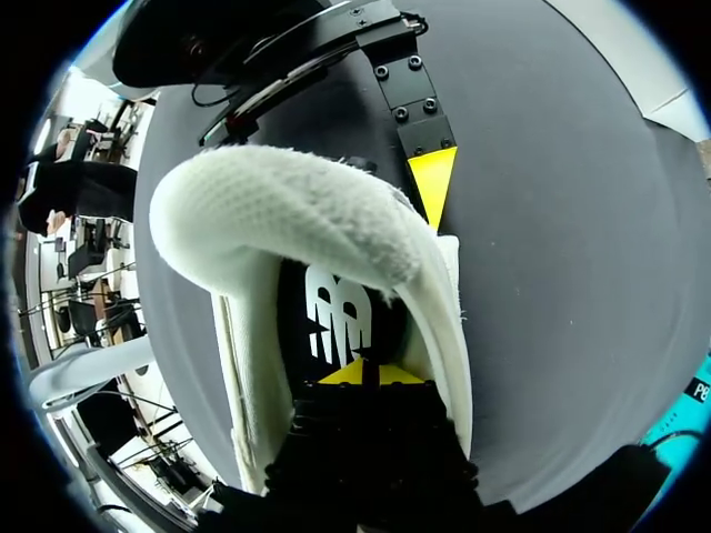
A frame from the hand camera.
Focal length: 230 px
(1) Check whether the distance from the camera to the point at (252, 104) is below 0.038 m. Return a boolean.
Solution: False
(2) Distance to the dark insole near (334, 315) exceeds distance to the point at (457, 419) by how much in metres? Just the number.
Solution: 0.050
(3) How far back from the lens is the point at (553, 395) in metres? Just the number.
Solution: 0.112
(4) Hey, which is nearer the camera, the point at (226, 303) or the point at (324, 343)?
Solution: point at (226, 303)
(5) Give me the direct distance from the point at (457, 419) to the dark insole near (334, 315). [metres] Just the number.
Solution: 0.075
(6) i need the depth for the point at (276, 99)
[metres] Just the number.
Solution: 0.094
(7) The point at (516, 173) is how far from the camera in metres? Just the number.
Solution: 0.110
